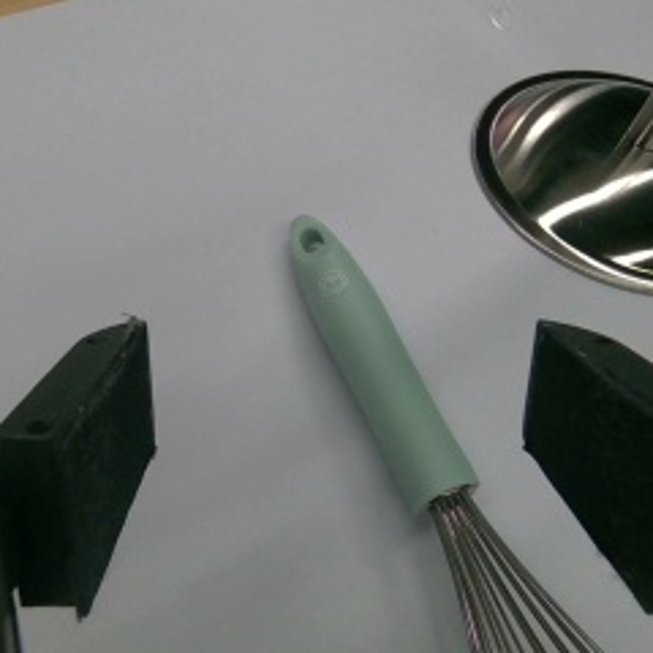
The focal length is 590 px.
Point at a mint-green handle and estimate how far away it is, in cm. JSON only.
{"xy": [428, 461], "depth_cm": 17.8}
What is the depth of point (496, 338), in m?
0.232
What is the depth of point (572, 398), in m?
0.090
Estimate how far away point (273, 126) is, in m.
0.291
